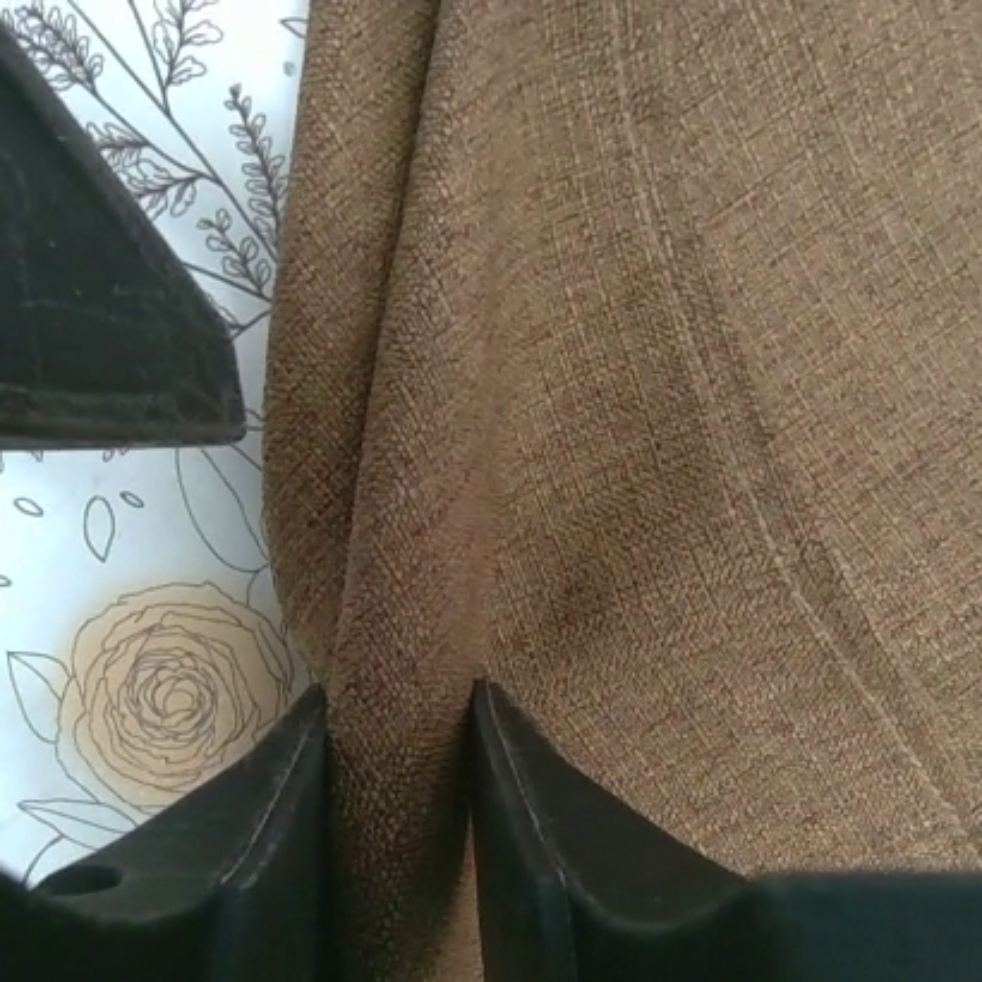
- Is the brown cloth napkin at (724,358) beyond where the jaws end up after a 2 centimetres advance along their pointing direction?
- Yes.
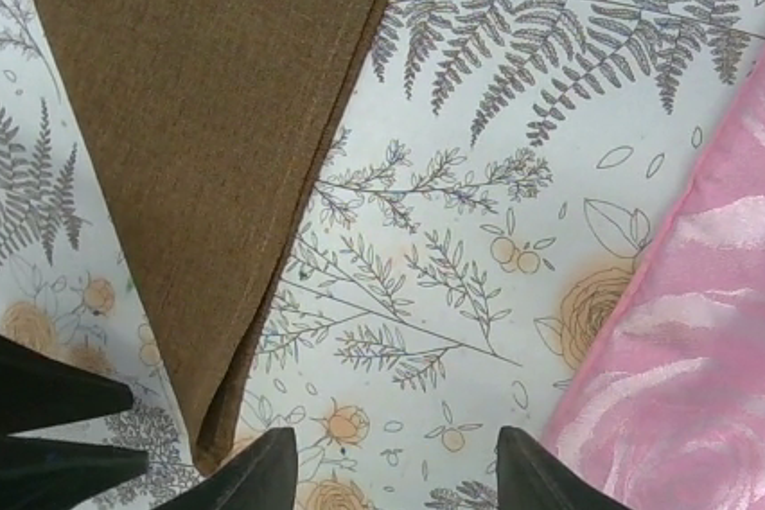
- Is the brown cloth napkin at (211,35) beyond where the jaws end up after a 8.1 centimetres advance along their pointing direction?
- Yes.
